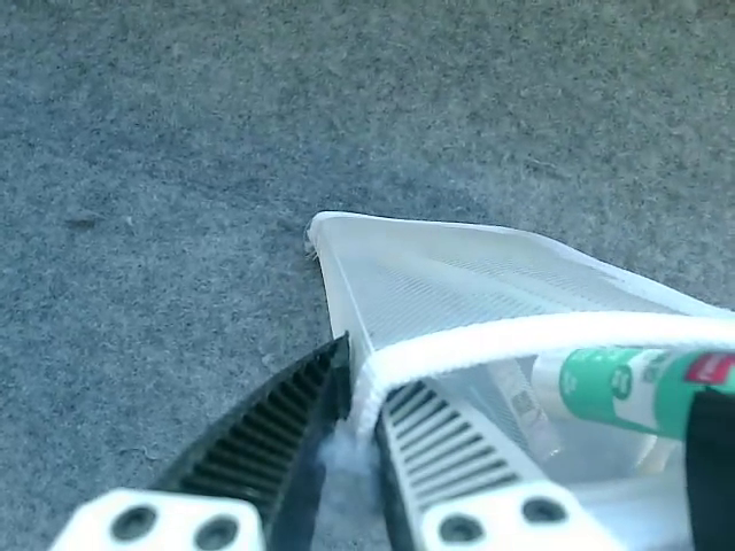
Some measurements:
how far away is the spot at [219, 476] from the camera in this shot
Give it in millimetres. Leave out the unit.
85
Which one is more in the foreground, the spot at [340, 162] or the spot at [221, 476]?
spot at [221, 476]
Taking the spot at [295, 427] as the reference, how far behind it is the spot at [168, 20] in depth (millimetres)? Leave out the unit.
232
